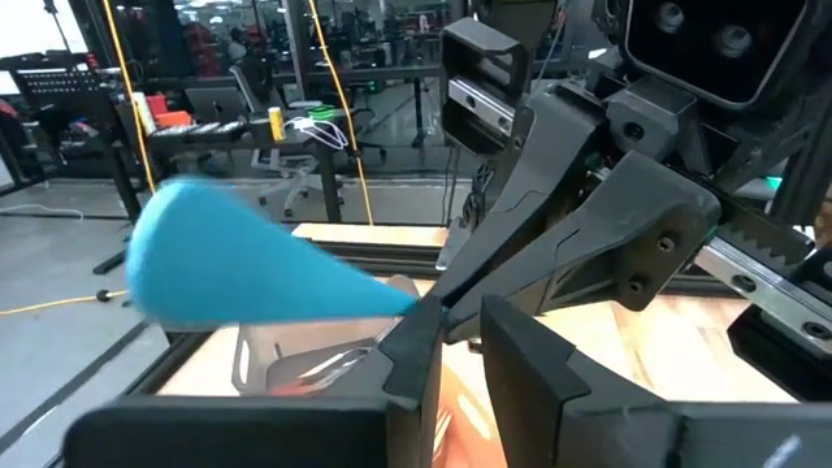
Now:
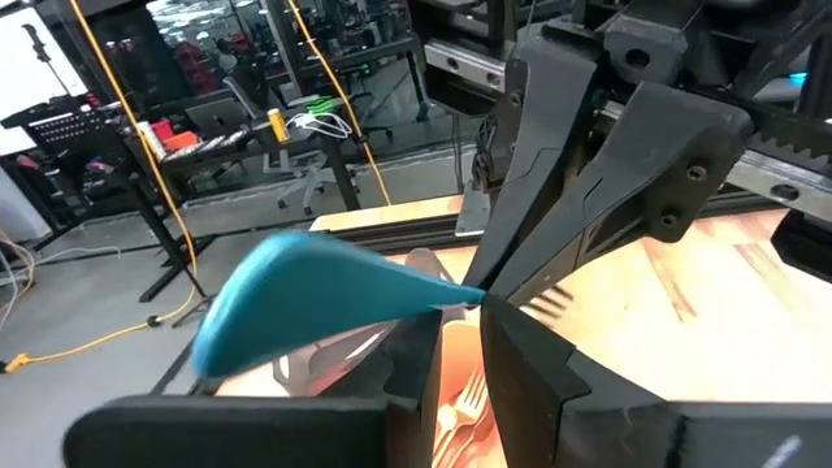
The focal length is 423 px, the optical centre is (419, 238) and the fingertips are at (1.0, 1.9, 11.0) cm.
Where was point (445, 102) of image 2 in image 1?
[457, 137]
